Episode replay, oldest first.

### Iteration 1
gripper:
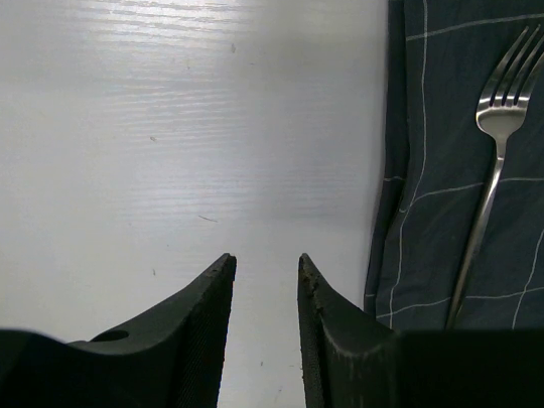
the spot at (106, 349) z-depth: 64mm
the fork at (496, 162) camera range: 216mm

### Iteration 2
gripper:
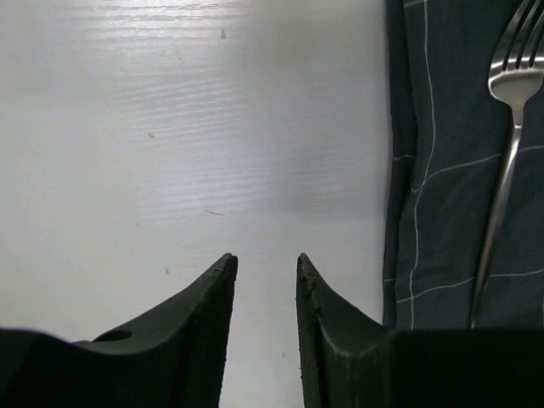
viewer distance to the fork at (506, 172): 213mm
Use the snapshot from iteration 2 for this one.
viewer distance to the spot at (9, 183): 228mm
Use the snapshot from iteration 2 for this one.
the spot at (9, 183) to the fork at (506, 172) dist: 279mm
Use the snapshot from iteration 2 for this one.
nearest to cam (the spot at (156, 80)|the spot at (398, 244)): the spot at (156, 80)
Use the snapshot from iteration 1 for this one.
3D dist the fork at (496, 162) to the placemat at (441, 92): 55mm
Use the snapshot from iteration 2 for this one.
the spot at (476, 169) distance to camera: 214mm
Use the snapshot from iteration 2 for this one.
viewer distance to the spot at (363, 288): 265mm
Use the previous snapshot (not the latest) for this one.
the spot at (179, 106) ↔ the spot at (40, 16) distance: 74mm
